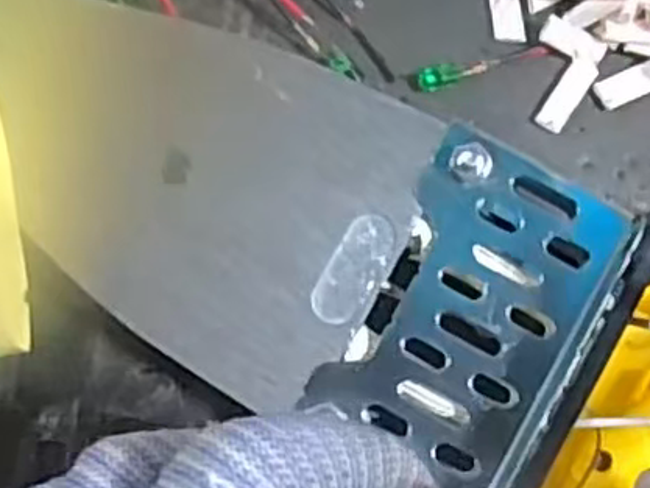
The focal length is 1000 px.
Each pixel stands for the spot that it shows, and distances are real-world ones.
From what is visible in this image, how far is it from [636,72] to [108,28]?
4.69 inches

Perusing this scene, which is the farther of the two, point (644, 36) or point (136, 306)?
point (644, 36)

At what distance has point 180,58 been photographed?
21.4cm

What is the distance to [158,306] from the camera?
0.207 metres

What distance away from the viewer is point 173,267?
208 mm

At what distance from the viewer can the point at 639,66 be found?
23.0cm

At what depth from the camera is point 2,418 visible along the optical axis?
0.738ft

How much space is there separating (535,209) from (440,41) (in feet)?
0.170

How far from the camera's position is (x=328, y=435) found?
0.147 metres

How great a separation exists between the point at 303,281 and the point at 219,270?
1.7 centimetres

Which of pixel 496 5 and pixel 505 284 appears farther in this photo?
pixel 496 5

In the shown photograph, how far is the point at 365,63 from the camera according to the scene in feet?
0.757

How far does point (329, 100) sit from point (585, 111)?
63 mm

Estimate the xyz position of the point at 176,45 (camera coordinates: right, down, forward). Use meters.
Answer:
(-0.030, -0.041, 0.214)

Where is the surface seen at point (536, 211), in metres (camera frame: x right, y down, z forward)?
(0.044, -0.007, 0.205)

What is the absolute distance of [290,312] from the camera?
0.206m

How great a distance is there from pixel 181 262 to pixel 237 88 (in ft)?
0.126

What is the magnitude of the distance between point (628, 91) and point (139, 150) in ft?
0.368

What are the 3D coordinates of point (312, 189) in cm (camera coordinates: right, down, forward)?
(-0.2, -1.1, 20.9)

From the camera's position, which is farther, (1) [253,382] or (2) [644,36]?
(2) [644,36]

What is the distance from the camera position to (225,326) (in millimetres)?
207
